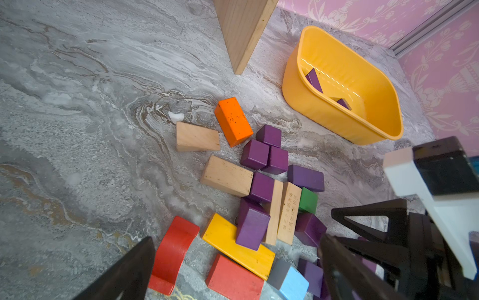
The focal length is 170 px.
To get the yellow bin at [351, 79] centred in the shot as soon as possible, should the camera turn left or right? -> right
Sweeping upward from the bottom border of the picture, would the purple brick at [303, 177] be reached after the yellow block at [218, 234]? -> yes
If a scanner moves across this frame left to right, which of the orange block at [228, 111] or the purple brick at [303, 177] gets scanned earlier? -> the orange block
If the purple brick at [303, 177] were stacked directly on top of the orange block at [228, 111], which way would the purple brick at [303, 177] have to shift sideways in the image: right or left? -> left
